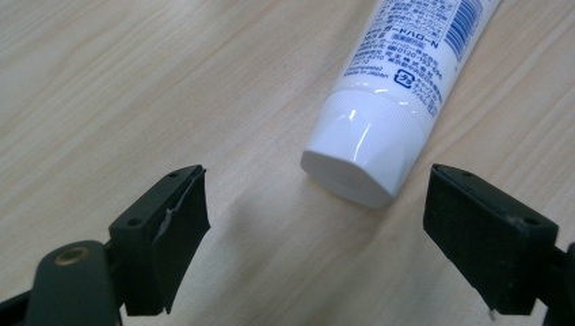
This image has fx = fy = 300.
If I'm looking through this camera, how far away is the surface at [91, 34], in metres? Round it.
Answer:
0.15 m
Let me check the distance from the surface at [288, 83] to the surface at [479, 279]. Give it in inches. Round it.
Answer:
4 in
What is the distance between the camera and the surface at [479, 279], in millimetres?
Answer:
72 mm
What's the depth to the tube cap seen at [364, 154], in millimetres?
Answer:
89 mm
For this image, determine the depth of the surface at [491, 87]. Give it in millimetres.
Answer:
139 mm
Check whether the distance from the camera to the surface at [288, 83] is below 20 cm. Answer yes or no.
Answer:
yes
